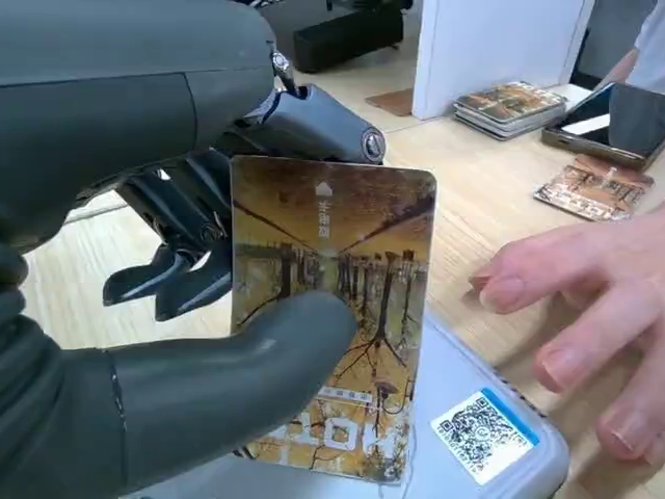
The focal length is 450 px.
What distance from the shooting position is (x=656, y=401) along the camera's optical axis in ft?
0.466

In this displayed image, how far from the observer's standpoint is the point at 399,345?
12.6 centimetres

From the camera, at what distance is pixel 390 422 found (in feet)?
0.430

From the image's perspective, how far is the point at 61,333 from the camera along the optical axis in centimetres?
19.6

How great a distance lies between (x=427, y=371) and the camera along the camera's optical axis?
0.503ft

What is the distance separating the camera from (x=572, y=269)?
161 mm

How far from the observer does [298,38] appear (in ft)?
1.403

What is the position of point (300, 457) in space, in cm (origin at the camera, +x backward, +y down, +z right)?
(-12.4, 5.8, -0.9)

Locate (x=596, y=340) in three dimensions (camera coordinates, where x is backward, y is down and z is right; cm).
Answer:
(-14.3, 3.0, 8.7)

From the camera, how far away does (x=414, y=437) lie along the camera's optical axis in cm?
13.3

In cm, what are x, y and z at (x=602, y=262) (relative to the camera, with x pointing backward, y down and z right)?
(-16.3, 0.5, 10.1)

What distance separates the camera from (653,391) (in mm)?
144
